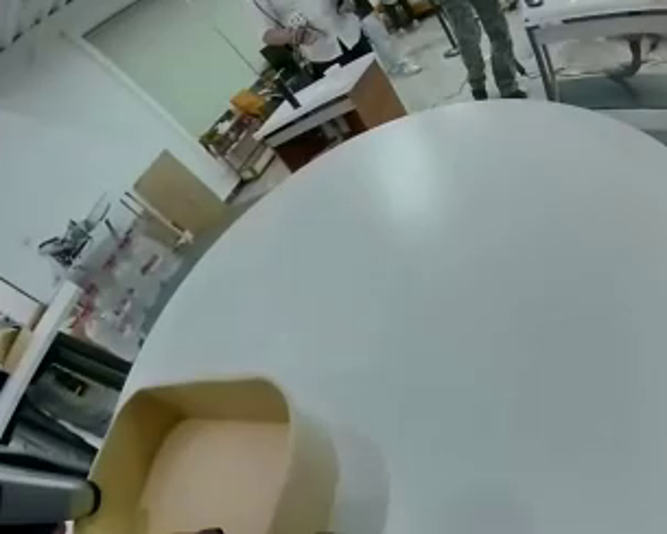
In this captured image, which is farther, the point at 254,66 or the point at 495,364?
the point at 254,66

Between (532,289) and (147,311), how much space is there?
2977mm

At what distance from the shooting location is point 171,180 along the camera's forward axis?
3415 mm

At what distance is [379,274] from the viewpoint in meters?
0.223

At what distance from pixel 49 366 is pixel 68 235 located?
1.934 metres

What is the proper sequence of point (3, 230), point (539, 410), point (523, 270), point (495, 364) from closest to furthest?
point (539, 410), point (495, 364), point (523, 270), point (3, 230)

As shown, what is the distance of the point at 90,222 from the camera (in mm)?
2314

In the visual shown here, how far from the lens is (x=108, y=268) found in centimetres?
241.9

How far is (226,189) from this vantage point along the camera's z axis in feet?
13.120

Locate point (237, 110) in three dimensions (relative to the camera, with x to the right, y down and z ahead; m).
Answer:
(-1.074, -1.929, 3.943)

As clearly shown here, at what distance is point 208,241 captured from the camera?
9.153 ft

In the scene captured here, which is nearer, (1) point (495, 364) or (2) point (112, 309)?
(1) point (495, 364)

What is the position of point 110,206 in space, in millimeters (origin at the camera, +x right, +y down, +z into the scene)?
(-1862, -625, 2539)

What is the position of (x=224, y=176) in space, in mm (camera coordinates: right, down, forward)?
(-1277, -1147, 3997)

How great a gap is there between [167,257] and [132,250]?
0.315m

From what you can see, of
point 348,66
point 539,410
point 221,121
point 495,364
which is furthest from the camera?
point 221,121

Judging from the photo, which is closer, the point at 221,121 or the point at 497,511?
the point at 497,511

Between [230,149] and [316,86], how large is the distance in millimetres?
2595

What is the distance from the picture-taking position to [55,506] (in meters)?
0.116

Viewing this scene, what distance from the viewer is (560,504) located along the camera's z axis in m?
0.088

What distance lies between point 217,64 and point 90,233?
3009mm

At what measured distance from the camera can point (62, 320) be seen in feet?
1.736

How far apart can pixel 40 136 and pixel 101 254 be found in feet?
4.632
